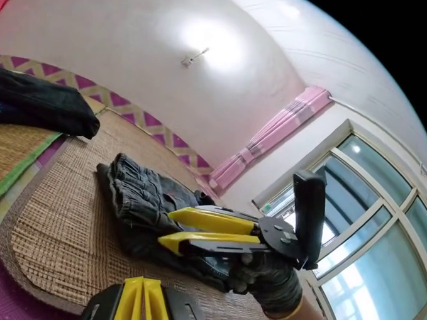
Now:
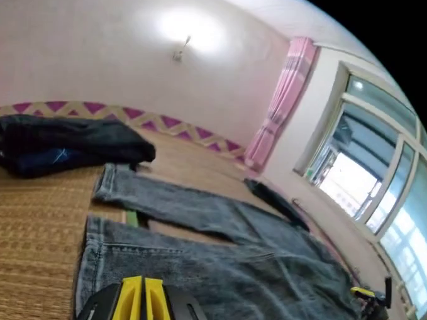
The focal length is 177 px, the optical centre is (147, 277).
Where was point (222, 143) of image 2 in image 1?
[193, 157]
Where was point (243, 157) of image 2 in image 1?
[208, 176]
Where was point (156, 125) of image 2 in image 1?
[136, 119]
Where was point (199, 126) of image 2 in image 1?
[176, 133]
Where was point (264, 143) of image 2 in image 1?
[233, 169]
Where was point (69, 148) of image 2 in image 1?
[4, 102]
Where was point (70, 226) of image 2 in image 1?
out of view
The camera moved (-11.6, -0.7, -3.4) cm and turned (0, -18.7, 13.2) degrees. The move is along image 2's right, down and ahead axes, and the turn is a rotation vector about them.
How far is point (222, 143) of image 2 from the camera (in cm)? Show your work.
Same point in image 1: (193, 157)
Lens distortion: too large to triangulate
Depth ≈ 151.3 cm
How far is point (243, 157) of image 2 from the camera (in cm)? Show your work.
Same point in image 1: (208, 176)
Lens distortion: too large to triangulate
Depth ≈ 162.6 cm
